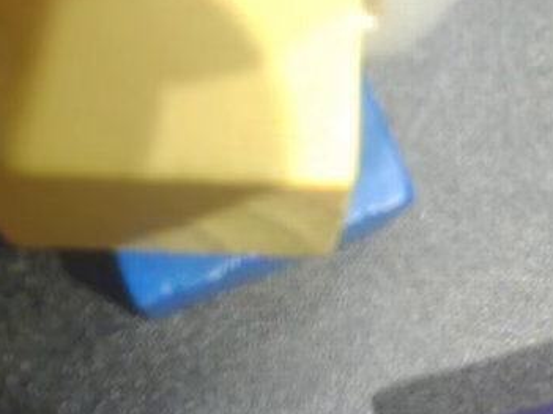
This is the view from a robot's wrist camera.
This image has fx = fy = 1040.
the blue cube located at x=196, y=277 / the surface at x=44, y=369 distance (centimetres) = 2
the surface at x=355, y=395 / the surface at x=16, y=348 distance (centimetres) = 3
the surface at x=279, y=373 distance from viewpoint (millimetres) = 91
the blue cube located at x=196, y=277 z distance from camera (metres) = 0.08
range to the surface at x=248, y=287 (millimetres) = 93
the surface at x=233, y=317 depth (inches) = 4
